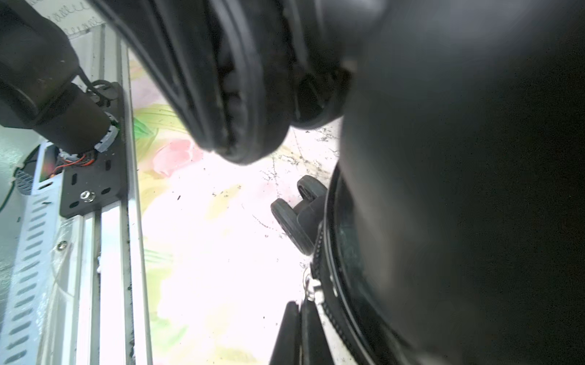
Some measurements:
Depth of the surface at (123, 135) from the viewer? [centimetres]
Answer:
32.4 cm
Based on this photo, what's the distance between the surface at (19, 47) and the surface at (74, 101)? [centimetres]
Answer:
6.3 cm
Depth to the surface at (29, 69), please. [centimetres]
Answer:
22.3 cm
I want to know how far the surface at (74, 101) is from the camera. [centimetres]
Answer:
27.3 cm
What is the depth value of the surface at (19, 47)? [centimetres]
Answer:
21.6 cm
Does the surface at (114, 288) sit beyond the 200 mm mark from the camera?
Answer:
yes
